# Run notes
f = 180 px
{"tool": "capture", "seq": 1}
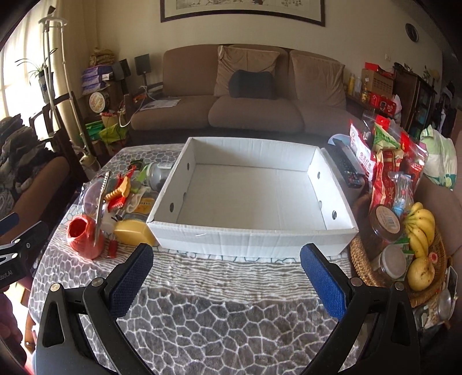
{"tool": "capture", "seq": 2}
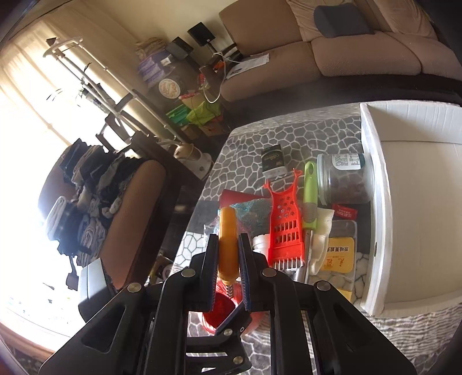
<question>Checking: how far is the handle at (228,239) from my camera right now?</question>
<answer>11.1cm.</answer>
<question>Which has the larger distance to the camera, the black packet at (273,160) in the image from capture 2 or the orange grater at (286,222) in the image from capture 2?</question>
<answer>The black packet.</answer>
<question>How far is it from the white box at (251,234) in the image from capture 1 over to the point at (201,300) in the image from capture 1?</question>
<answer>15.5cm.</answer>
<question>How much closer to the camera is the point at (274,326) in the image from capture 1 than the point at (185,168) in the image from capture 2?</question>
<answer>76.8cm.</answer>
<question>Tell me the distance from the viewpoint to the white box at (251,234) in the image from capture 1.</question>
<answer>27.4cm.</answer>
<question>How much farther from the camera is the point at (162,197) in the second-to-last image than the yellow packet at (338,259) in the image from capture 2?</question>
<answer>15.3cm.</answer>
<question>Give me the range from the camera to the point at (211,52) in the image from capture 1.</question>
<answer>119.5cm.</answer>
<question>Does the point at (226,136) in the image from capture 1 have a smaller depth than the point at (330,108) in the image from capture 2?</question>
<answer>No.</answer>
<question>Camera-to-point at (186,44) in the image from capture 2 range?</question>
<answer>118.6cm.</answer>
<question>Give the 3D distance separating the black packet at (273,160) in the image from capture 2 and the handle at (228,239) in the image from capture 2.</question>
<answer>29.6cm.</answer>
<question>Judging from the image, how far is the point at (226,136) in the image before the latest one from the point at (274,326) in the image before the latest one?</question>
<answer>108.3cm.</answer>
